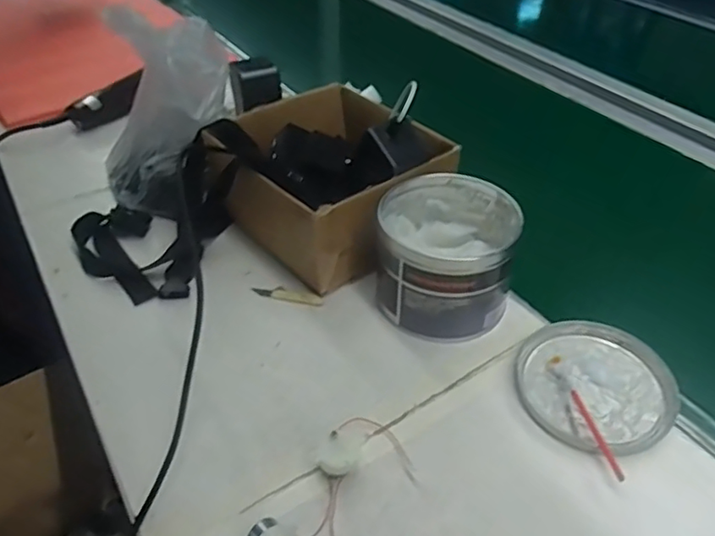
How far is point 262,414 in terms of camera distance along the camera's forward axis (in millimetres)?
473

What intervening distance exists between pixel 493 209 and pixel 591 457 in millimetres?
242

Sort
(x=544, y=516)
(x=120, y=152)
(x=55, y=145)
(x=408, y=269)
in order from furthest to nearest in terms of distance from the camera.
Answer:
(x=55, y=145)
(x=120, y=152)
(x=408, y=269)
(x=544, y=516)

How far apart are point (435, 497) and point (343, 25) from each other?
1416mm

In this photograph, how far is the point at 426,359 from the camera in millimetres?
510

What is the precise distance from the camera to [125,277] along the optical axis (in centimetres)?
58.7

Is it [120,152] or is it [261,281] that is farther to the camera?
[120,152]

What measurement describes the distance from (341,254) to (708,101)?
2.559 m

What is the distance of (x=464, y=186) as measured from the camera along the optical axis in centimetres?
55.7

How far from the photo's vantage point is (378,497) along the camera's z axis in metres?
0.417

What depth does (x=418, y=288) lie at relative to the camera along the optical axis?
49.8 centimetres

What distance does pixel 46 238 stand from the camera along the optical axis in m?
0.622

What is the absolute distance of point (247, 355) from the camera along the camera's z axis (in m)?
0.508

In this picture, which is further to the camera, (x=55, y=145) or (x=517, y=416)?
(x=55, y=145)

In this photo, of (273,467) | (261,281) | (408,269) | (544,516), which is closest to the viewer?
(544,516)

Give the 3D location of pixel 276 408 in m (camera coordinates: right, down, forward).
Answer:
(-0.067, 0.117, 0.477)

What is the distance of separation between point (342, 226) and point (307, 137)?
12.0 centimetres

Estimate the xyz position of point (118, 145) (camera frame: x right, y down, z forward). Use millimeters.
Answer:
(-275, -141, 667)

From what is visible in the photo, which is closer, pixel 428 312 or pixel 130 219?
pixel 428 312

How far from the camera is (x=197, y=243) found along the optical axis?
0.607 m

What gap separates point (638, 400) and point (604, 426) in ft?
0.148

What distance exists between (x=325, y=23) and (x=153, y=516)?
1.468m

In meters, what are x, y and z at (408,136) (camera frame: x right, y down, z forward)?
(0.049, -0.128, 0.553)
